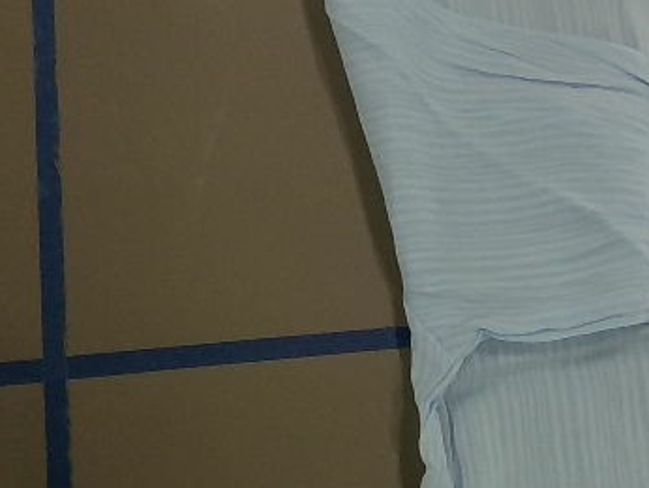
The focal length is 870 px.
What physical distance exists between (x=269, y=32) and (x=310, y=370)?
0.555 ft

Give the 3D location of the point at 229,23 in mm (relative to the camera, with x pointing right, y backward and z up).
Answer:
(-45, -434, 106)

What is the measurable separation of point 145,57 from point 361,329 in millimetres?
164

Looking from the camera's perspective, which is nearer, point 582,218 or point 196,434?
point 196,434

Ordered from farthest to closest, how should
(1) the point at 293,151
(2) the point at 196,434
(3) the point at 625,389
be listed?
(1) the point at 293,151
(3) the point at 625,389
(2) the point at 196,434

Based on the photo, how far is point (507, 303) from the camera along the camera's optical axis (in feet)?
1.29

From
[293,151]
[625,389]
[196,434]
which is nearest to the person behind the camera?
[196,434]

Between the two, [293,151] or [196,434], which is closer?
[196,434]

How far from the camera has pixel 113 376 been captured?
1.186 ft

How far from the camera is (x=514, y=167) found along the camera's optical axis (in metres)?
0.42

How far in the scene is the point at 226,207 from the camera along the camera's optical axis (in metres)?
0.40

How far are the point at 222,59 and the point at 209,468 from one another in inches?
7.61

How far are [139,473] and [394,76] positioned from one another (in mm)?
221

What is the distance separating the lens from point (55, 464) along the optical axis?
0.35m

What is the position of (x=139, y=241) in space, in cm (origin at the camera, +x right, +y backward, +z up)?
(-8.0, -38.5, 0.1)

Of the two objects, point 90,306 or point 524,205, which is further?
point 524,205

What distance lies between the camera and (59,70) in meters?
0.41

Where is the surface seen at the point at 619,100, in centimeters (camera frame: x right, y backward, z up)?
(14.9, -44.2, 7.2)

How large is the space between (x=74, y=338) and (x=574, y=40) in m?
0.29

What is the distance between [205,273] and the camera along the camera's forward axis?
383 mm

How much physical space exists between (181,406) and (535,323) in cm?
16.1

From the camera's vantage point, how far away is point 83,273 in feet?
1.24

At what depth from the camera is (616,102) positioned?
442 millimetres
